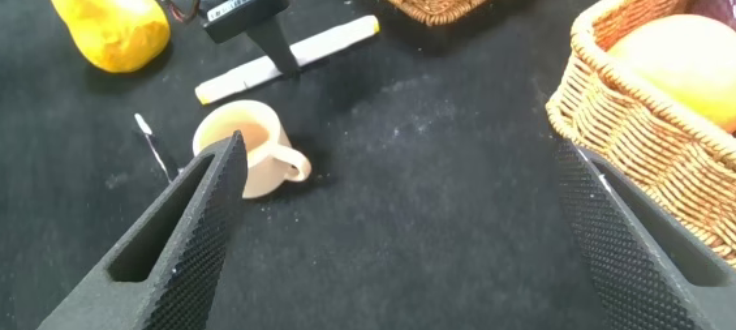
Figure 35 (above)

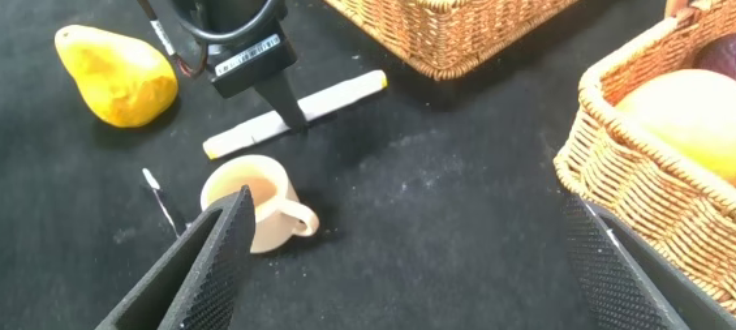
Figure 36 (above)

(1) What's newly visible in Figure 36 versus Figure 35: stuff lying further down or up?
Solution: Up.
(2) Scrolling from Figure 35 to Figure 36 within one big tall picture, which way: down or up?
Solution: Up.
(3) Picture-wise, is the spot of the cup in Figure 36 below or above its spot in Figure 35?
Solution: Below.
